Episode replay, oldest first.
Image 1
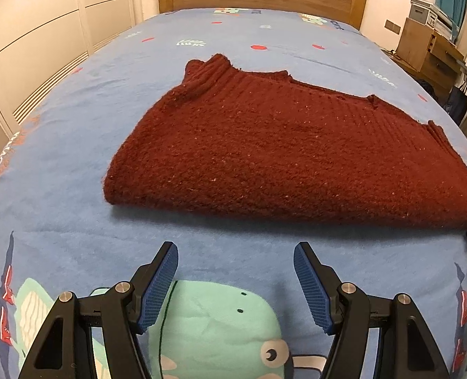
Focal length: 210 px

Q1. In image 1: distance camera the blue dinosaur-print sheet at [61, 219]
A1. approximately 15.9 centimeters

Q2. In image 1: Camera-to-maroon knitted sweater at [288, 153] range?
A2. approximately 16.6 centimeters

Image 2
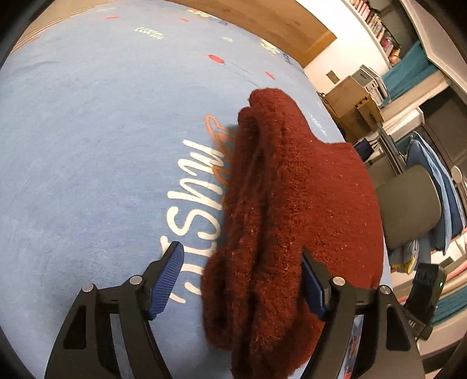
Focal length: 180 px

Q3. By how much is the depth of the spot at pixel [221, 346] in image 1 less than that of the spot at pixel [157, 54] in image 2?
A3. 11.5 centimeters

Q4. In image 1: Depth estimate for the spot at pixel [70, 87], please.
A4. approximately 36.9 centimeters

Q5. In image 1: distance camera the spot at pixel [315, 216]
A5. approximately 15.0 centimeters

